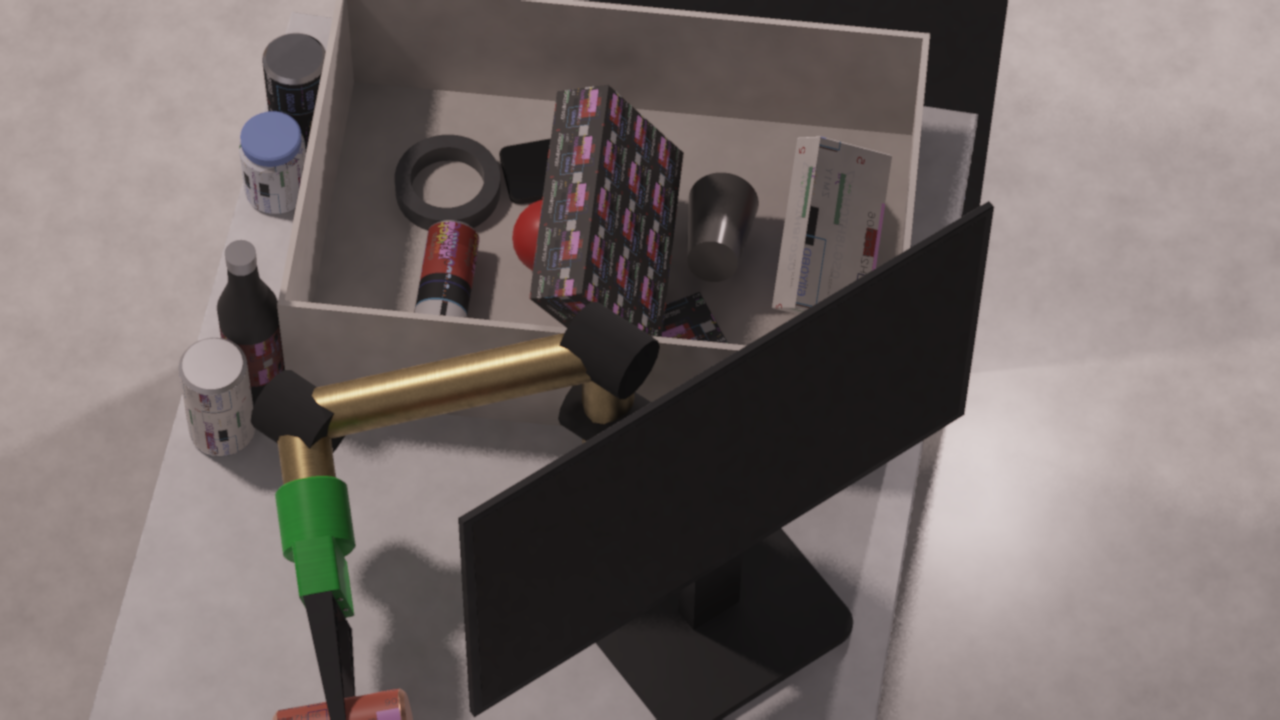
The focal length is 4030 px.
Estimate the roll of tape's real width, not how big it looks in the image. [m] Reply in plain English. -> From the image, the width of the roll of tape is estimated at 0.11 m.
How wide is the can @ (447,269) from the gripper's point of view (m)? Reply in plain English. -> Measured across, the can @ (447,269) comes to 0.05 m.
What's the depth to the box @ (606,211) (m)? Reply in plain English. -> From where the picture was taken, the box @ (606,211) is about 3.92 m away.
Let me know the depth of the roll of tape. [m] Reply in plain English. -> As far as I can tell, the roll of tape is 4.16 m from the camera.
